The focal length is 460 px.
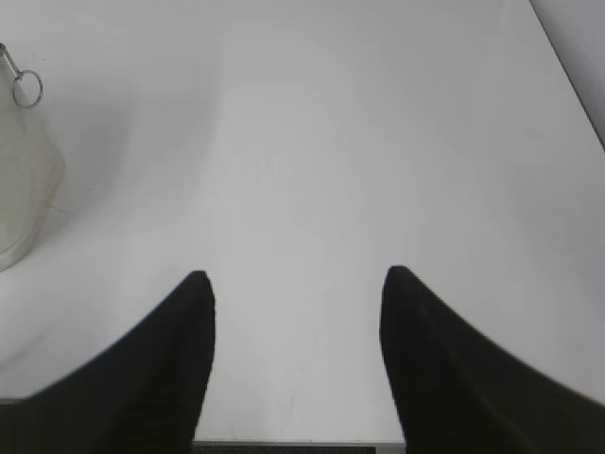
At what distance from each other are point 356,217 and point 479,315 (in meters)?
0.127

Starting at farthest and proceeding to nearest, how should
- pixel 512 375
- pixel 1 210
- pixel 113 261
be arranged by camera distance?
pixel 113 261 → pixel 1 210 → pixel 512 375

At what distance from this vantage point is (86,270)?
38.2 centimetres

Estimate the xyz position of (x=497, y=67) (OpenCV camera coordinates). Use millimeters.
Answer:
(216, -159, 523)

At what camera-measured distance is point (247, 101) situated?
1.616 ft

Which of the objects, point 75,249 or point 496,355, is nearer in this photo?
point 496,355

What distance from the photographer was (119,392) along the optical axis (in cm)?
6.9

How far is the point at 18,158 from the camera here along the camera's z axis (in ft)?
1.117

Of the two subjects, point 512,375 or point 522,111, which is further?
point 522,111

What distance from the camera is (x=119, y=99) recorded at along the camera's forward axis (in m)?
0.492

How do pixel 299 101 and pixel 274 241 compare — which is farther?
pixel 299 101

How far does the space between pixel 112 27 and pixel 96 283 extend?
0.337 meters

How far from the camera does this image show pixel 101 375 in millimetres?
74

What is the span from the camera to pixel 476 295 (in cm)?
37.1

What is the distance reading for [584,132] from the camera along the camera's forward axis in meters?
0.469

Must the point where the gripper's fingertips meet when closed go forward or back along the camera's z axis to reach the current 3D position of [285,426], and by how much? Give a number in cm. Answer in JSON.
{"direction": "forward", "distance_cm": 19.6}

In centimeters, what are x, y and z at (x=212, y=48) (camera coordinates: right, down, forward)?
(-10.7, -18.6, 53.9)

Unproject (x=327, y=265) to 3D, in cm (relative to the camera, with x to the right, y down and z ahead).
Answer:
(1.9, 4.6, 38.6)

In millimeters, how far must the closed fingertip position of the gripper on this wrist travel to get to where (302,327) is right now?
243

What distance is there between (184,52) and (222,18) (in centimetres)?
7.4

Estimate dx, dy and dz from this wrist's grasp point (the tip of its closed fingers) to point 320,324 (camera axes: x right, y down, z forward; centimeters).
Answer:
(1.4, 6.3, 23.6)

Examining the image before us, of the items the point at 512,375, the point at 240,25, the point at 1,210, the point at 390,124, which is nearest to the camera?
the point at 512,375

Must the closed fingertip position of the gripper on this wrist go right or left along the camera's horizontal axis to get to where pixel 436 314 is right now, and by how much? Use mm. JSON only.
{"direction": "right", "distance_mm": 27}

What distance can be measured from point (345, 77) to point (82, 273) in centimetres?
32.9

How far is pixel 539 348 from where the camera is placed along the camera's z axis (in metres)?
0.349

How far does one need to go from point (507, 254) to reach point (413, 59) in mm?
256

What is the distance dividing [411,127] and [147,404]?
43.8 cm
